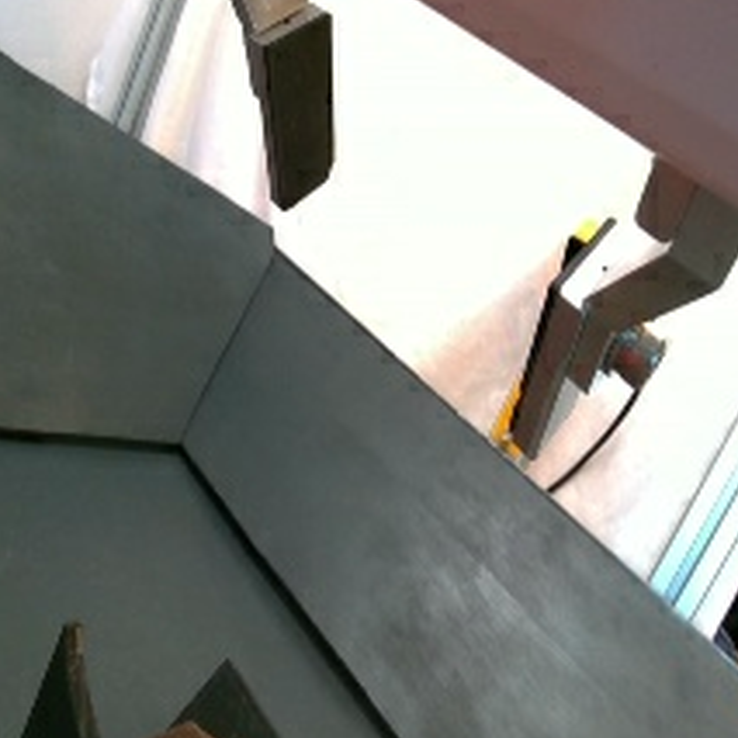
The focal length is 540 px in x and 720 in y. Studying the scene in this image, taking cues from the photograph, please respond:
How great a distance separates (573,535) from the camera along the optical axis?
436 mm

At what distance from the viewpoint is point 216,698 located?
0.263 m

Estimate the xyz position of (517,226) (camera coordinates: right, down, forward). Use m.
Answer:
(0.170, -0.121, 0.622)

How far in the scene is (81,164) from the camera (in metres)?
0.434

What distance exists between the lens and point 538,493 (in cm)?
45.8

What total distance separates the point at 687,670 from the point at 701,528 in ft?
0.408

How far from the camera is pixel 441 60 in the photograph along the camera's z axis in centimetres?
72.2

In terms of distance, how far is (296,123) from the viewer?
14.2cm

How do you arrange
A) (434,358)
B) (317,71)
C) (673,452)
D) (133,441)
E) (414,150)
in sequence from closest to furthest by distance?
(317,71)
(133,441)
(673,452)
(434,358)
(414,150)

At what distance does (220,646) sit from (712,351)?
1.549 feet

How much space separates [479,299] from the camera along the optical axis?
0.626 metres

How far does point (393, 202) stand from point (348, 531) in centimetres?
38.0

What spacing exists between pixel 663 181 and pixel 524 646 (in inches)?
13.72

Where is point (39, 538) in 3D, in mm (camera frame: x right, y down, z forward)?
(-194, 75, 316)

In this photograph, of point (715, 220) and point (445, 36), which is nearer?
point (715, 220)

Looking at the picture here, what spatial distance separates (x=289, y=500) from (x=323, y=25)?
0.353 meters

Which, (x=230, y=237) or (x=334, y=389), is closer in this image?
(x=334, y=389)

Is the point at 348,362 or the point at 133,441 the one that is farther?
the point at 348,362

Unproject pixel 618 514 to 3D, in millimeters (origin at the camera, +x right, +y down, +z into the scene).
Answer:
(240, 105, 516)

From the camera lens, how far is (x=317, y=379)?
525 millimetres

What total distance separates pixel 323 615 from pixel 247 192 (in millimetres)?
565

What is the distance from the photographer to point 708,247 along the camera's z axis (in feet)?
0.282

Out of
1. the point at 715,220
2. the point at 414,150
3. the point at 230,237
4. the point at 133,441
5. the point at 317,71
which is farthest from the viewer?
the point at 414,150
